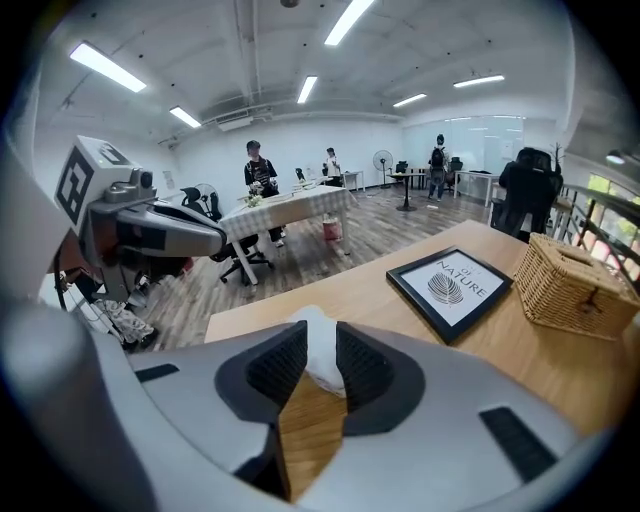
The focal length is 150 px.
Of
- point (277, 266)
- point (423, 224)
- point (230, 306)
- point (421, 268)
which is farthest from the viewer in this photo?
point (423, 224)

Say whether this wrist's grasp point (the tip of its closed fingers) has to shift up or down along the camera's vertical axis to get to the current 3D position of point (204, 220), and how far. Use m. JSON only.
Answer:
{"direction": "up", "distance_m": 0.088}

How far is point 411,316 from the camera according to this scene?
0.196 m

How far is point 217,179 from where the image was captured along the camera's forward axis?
4.102 metres

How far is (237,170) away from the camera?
4212mm

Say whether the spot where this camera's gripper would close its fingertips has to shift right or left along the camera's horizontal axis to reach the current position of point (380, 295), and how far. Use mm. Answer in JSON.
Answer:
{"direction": "right", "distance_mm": 107}

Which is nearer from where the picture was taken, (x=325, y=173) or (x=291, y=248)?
(x=291, y=248)

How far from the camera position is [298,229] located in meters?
3.004

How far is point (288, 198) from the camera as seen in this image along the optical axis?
1.467 m

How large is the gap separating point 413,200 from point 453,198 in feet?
4.548

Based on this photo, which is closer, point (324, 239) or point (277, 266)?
point (277, 266)

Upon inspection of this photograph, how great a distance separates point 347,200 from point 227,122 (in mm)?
4490

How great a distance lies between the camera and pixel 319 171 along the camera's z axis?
200.10 inches

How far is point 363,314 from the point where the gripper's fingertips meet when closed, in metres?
0.140

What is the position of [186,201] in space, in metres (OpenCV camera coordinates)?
(-1.438, -0.529, 1.249)

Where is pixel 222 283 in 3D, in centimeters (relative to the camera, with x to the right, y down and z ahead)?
(-133.1, 43.4, 179.7)

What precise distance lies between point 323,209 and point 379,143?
591.5cm

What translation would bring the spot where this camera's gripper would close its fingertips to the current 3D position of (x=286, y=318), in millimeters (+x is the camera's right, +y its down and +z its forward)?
(-51, 58, 127)

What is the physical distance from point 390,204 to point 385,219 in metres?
1.141

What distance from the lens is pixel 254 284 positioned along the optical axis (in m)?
1.672

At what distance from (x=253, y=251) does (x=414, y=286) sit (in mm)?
2436

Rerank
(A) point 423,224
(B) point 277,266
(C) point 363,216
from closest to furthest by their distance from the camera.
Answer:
(B) point 277,266 < (A) point 423,224 < (C) point 363,216

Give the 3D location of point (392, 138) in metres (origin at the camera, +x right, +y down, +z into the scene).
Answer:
(2.986, -4.771, 5.189)

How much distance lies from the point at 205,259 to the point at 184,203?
5.785 ft

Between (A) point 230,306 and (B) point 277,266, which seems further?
(B) point 277,266

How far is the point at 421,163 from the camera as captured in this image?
4814 millimetres

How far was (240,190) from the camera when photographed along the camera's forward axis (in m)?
4.511
